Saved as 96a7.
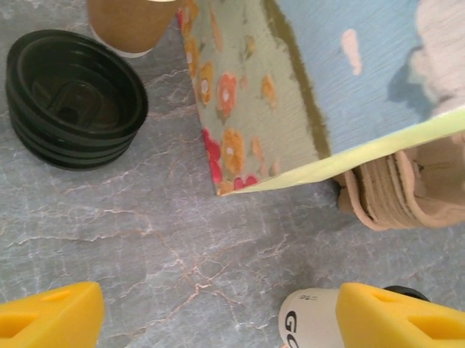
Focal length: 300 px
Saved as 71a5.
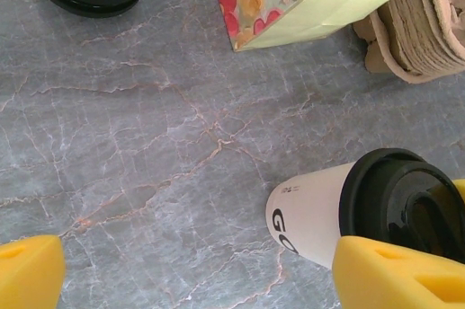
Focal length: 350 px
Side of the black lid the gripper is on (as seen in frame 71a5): left
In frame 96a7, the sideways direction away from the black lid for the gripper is right.
